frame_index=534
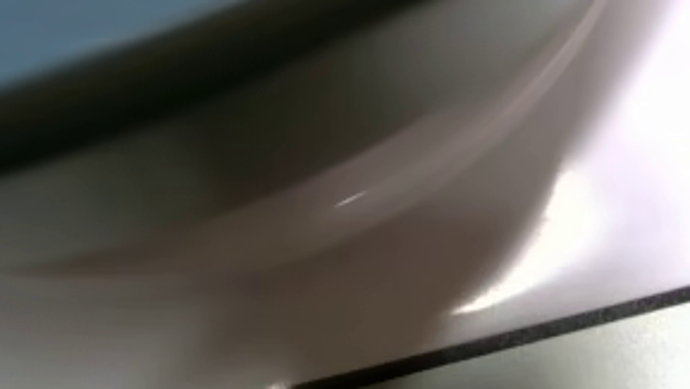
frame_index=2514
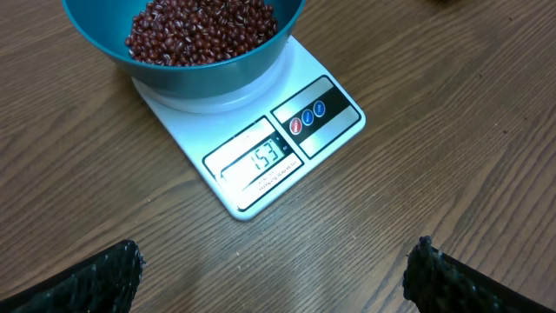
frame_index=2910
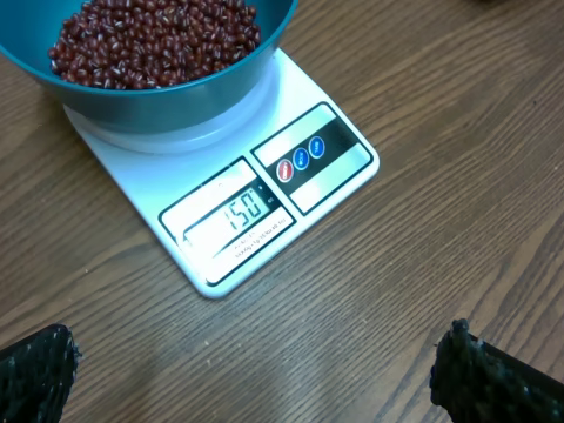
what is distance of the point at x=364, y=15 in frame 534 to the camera 11.4 centimetres
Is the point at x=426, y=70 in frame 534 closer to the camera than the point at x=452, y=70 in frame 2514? yes
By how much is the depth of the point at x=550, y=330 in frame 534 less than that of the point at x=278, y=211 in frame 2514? 14.3 centimetres
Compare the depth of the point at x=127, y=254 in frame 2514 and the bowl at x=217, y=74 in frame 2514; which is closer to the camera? the point at x=127, y=254 in frame 2514
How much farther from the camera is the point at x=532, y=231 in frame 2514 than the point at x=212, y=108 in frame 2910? 4.7 centimetres
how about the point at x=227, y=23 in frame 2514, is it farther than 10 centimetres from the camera yes
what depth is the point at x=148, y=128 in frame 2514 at 26.0 centimetres
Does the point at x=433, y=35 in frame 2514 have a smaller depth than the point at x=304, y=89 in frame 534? no
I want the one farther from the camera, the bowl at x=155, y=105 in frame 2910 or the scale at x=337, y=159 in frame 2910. the scale
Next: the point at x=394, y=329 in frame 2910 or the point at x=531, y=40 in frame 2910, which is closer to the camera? the point at x=394, y=329 in frame 2910
